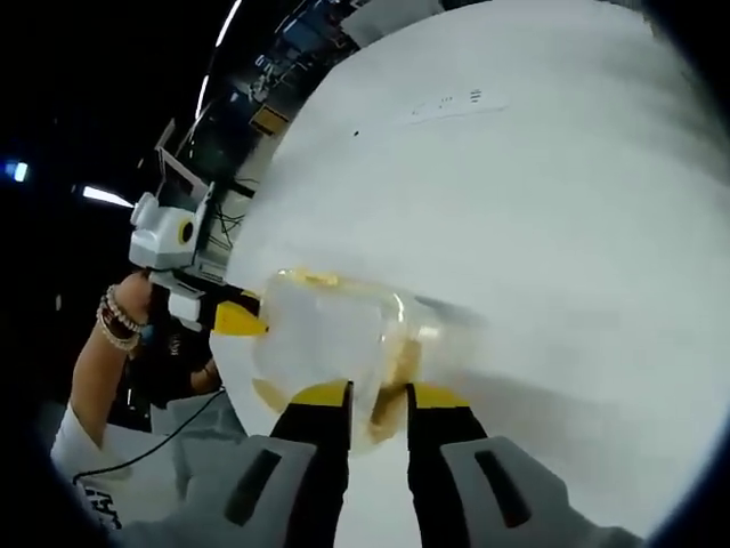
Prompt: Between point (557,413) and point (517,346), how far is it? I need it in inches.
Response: 2.3 in.

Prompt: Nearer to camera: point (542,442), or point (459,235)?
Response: Point (542,442).

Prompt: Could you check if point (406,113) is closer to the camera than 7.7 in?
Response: No.

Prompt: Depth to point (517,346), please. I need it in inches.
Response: 5.5 in.

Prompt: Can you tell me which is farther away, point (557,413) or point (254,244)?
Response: Point (254,244).

